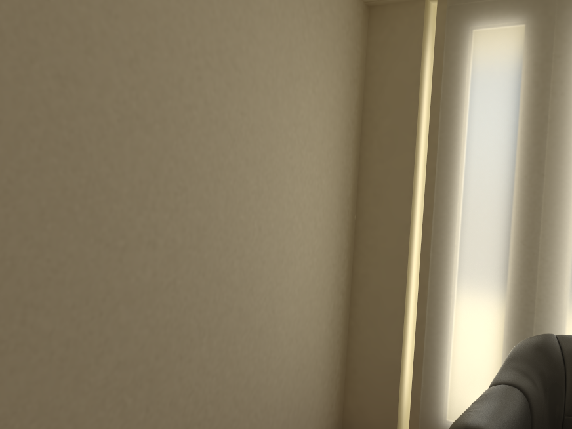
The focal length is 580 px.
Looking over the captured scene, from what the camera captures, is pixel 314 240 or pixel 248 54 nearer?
pixel 248 54

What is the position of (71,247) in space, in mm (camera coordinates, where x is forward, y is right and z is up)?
(1839, -680, -105)

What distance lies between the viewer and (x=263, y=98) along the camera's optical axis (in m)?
2.64

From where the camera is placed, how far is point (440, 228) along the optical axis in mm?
3210

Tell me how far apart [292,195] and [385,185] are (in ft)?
2.45

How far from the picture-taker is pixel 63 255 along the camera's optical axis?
1817 mm

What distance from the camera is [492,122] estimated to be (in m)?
3.06

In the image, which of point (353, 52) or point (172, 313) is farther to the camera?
point (353, 52)

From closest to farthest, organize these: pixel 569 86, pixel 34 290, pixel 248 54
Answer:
pixel 34 290
pixel 248 54
pixel 569 86

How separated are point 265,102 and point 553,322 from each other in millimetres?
1778

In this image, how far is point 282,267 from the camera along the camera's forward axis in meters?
2.88

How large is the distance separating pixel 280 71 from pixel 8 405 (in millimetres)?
1790

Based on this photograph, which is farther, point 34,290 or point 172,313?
point 172,313

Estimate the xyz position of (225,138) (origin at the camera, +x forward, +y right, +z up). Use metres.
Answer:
(2.44, -0.25, 0.32)

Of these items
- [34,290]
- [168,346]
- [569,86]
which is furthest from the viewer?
[569,86]

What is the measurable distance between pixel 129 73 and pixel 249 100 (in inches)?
27.0

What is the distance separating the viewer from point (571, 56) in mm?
2855

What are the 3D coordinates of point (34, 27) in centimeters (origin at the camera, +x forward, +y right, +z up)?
(168, -73, 54)

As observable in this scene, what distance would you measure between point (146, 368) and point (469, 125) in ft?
6.80

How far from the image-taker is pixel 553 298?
290cm

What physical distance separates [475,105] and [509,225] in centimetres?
66

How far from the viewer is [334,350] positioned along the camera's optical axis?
3409mm

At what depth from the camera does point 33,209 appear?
1.72 meters
